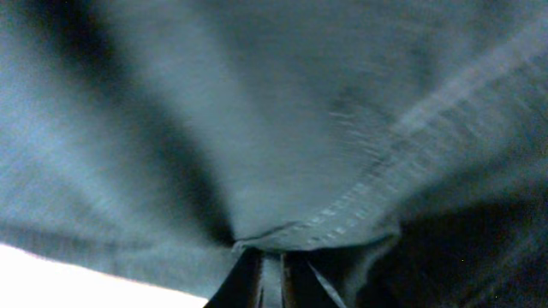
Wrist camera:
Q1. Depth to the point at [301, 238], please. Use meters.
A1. Somewhere near 0.101 m.

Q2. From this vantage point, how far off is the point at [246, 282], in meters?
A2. Approximately 0.065 m.

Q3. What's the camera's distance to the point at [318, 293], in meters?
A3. I'd say 0.060 m.

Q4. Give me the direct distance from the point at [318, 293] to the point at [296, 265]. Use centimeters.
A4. Estimated: 1.3 cm.

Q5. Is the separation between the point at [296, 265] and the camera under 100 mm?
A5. Yes.

